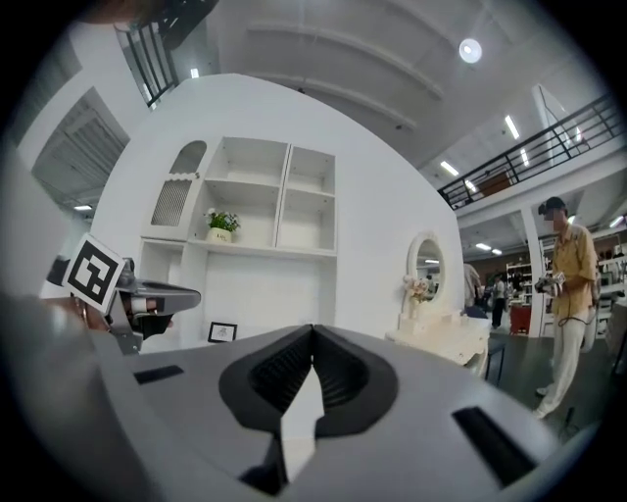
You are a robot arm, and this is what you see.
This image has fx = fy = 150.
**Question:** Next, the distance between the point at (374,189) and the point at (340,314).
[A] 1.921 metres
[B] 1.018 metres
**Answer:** [B] 1.018 metres

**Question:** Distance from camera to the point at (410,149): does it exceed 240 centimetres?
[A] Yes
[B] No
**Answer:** [A] Yes

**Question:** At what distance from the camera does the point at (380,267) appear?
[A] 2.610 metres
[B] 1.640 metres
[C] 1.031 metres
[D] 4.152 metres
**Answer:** [C] 1.031 metres

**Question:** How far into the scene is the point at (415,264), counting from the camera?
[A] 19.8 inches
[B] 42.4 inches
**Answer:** [B] 42.4 inches

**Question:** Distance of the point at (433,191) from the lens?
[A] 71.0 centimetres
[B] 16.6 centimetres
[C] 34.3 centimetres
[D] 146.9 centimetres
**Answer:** [D] 146.9 centimetres

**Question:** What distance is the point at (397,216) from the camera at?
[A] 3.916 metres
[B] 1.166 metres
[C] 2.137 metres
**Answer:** [B] 1.166 metres

